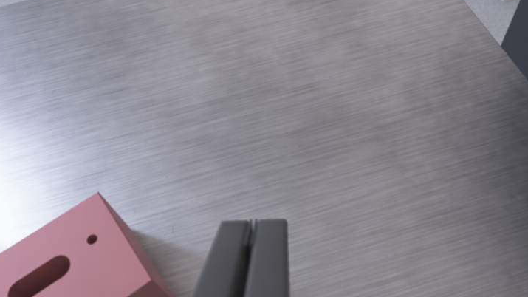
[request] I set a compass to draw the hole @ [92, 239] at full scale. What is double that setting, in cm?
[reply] 0.5
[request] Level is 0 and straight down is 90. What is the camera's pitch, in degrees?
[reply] 55
